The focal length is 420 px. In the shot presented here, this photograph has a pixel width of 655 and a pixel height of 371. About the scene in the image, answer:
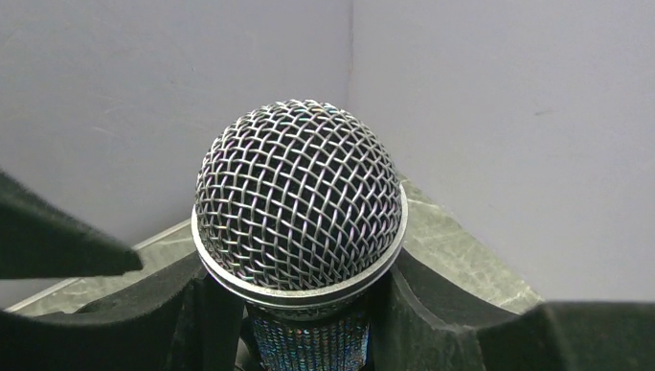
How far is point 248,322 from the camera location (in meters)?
0.124

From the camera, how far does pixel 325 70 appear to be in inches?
25.17

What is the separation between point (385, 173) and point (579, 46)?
0.345 meters

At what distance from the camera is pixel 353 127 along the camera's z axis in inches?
3.73

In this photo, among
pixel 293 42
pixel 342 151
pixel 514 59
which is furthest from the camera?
pixel 293 42

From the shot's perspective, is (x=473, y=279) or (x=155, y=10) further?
(x=473, y=279)

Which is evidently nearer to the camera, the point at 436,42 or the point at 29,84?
the point at 29,84

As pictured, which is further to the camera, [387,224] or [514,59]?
[514,59]

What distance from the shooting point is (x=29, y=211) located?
15.8 centimetres

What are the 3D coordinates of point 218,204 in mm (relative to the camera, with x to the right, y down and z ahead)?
(-24, 4, 91)

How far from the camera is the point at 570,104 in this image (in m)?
0.381

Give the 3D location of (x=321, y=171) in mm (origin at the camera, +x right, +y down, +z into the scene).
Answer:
(-1, -3, 88)

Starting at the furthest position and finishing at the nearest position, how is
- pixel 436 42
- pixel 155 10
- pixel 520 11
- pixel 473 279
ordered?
1. pixel 473 279
2. pixel 436 42
3. pixel 155 10
4. pixel 520 11

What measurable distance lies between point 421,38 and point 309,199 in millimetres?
472

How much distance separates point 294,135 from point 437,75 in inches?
18.07

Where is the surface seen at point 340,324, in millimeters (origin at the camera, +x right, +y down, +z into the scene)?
(3, 37, 112)

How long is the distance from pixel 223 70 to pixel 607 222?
18.36 inches

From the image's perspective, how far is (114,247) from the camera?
0.572 feet

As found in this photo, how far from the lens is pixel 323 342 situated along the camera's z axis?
11.6 centimetres

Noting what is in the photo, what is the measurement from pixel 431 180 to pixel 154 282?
1.792 ft

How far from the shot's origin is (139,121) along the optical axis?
513 millimetres

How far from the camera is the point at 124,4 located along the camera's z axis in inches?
16.78

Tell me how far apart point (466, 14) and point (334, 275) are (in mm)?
422
